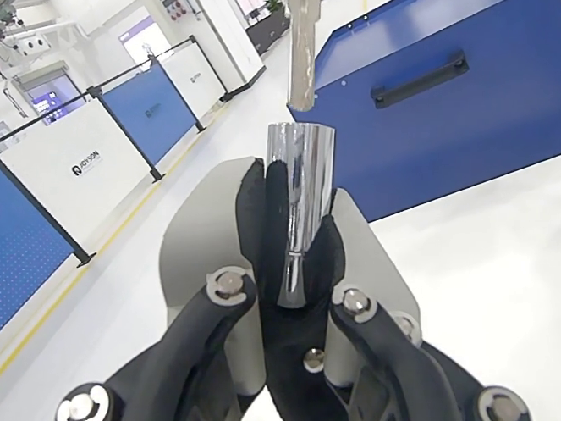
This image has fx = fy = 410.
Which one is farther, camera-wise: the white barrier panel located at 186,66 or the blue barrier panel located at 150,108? the white barrier panel
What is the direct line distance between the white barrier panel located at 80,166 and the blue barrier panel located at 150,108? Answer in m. roughly 1.412 m
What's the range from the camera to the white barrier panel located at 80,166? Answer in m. roughly 3.693 m
